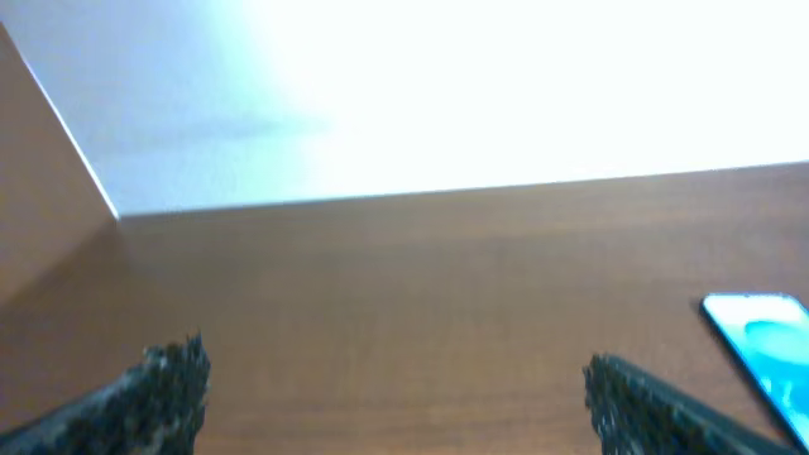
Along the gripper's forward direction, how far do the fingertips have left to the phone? 20.5 cm
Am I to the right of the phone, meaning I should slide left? no
